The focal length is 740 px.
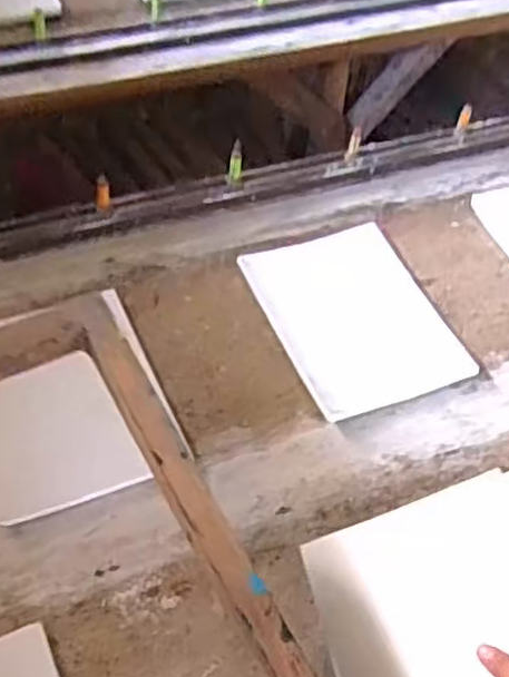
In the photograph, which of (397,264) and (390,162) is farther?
(390,162)

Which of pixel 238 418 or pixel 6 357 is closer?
pixel 6 357

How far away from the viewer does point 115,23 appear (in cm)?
127.1

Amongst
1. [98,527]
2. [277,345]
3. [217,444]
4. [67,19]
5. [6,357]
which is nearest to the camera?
[6,357]

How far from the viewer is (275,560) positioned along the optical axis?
736 mm

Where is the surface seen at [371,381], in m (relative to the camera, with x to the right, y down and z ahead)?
(0.137, 0.053, 0.886)

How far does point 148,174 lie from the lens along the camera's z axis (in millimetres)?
1715

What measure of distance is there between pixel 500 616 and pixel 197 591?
0.925ft

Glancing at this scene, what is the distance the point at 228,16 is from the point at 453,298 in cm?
62.0

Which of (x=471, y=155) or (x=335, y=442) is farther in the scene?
(x=471, y=155)

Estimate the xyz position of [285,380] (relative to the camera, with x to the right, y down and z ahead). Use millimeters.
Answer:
(37, 52, 886)

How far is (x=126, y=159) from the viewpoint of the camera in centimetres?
169.5

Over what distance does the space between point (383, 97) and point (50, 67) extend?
2.091ft

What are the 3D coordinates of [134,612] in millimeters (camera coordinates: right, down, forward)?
(-117, 268, 688)

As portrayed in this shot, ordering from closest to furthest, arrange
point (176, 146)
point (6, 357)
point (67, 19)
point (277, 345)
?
point (6, 357) < point (277, 345) < point (67, 19) < point (176, 146)

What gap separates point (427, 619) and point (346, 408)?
0.285m

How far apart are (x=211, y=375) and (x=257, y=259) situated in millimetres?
197

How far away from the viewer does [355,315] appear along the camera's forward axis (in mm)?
953

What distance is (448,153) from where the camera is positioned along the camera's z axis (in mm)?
1143

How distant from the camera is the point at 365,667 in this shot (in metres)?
0.636

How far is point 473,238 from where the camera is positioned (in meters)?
1.074

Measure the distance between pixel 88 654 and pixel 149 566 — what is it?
0.106m

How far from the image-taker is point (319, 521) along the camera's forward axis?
772mm
